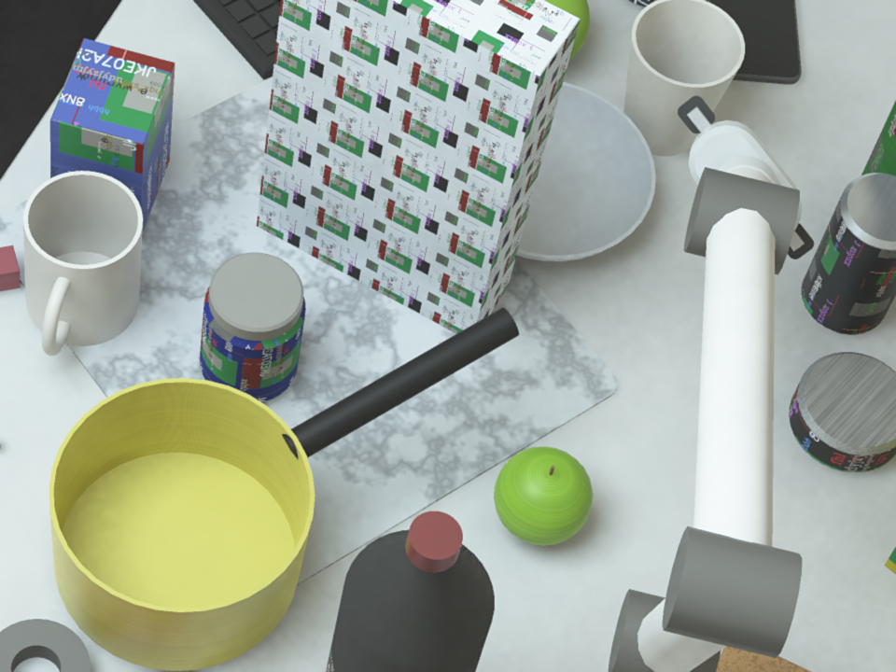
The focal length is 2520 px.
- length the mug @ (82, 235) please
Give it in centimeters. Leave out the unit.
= 13
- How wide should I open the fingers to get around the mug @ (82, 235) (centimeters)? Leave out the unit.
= 8
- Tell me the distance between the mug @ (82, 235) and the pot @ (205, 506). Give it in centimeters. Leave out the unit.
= 22
